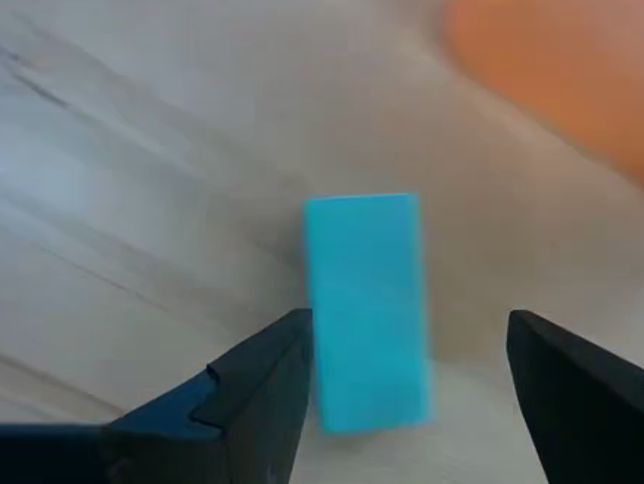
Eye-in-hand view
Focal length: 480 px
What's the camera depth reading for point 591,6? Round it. approx. 13 cm
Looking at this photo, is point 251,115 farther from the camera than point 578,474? yes
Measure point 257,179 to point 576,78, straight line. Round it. approx. 9 cm
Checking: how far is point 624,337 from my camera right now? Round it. approx. 14 cm
